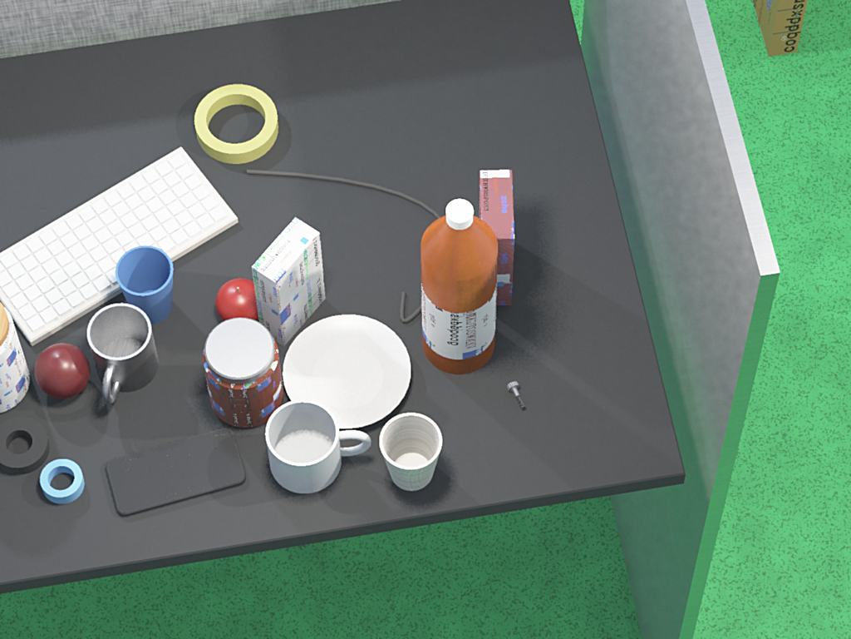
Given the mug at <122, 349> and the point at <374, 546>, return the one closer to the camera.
the mug at <122, 349>
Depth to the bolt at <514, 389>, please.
~2.98 meters
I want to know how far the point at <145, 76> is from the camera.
~3.21 meters
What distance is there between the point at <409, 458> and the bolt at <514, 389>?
~0.15 meters
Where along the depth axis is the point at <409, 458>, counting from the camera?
~2.94 meters
